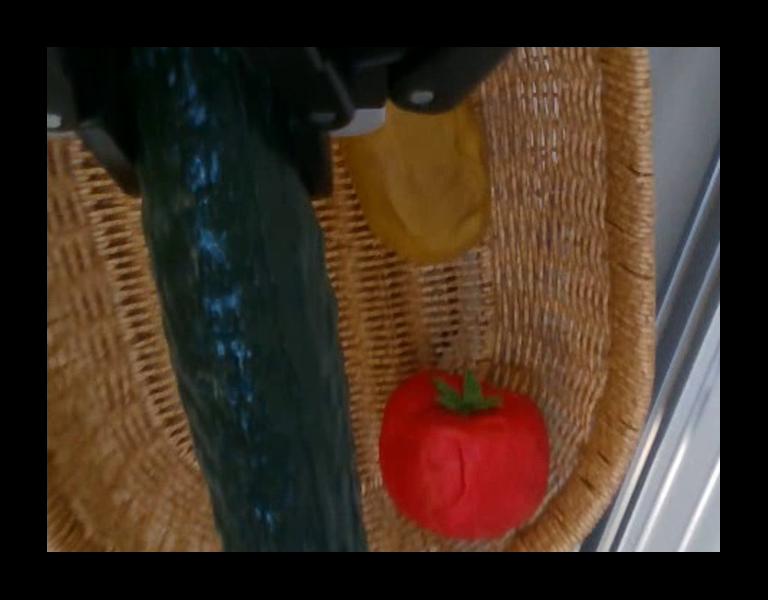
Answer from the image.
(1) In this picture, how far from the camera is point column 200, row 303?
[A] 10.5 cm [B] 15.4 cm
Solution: [B] 15.4 cm
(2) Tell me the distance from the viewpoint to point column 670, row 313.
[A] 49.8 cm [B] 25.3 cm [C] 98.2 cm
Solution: [A] 49.8 cm
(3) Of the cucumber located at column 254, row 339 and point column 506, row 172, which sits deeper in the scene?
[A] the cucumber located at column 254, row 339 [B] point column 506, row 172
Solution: [B] point column 506, row 172
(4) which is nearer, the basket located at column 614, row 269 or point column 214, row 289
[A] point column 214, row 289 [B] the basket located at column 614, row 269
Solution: [A] point column 214, row 289
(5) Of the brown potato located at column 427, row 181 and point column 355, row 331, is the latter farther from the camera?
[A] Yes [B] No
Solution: [A] Yes
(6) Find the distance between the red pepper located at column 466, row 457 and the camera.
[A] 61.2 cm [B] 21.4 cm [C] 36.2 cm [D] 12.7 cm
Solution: [C] 36.2 cm
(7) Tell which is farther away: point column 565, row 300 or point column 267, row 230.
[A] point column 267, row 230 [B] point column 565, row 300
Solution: [B] point column 565, row 300
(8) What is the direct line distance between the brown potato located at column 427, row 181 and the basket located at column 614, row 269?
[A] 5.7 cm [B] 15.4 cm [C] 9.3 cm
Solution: [C] 9.3 cm
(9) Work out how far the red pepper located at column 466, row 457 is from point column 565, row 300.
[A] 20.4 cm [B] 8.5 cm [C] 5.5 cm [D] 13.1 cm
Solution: [B] 8.5 cm
